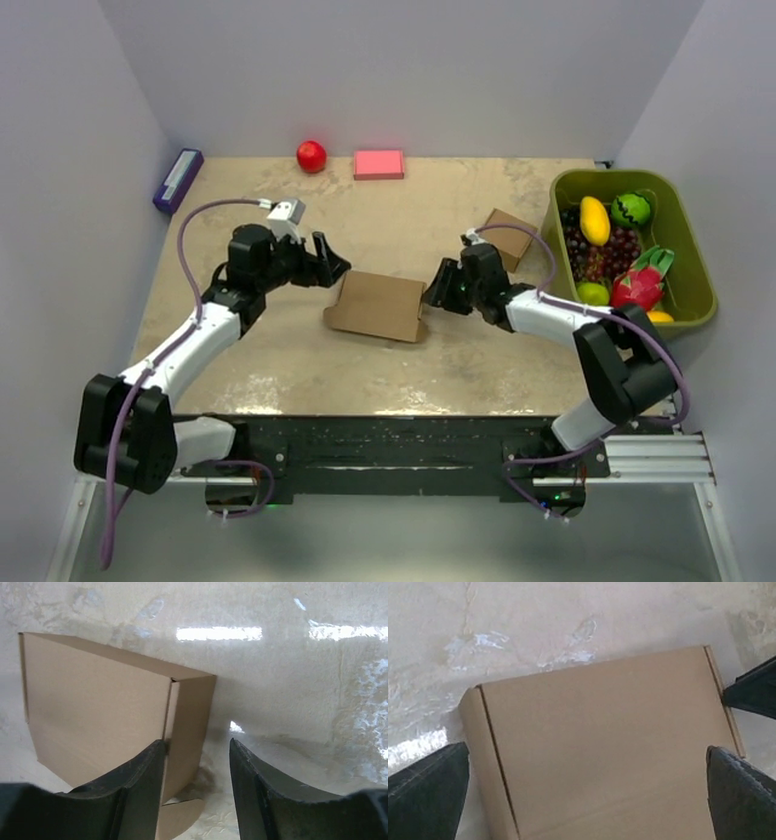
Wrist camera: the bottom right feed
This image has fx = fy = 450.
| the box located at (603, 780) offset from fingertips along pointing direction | 5.5 centimeters |
